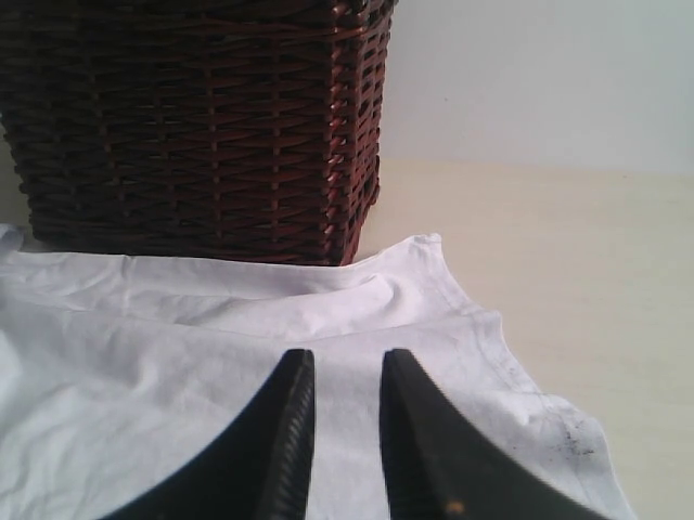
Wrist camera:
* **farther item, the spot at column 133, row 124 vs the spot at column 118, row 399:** spot at column 133, row 124
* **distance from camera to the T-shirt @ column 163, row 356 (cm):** 34.6
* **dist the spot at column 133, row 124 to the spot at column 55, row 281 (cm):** 13.7
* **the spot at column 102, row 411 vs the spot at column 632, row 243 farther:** spot at column 632, row 243
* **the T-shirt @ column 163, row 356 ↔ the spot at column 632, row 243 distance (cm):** 41.9
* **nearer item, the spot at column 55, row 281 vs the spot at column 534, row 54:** spot at column 55, row 281
